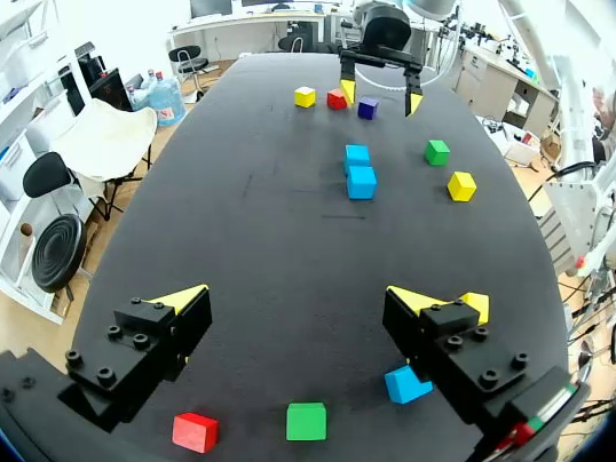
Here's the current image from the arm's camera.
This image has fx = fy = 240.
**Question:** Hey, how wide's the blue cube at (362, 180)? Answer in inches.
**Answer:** 1.4

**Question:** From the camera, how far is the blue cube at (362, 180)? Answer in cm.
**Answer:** 28.3

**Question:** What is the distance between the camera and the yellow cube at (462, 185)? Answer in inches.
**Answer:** 10.8

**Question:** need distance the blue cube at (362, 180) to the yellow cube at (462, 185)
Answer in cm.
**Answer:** 14.8

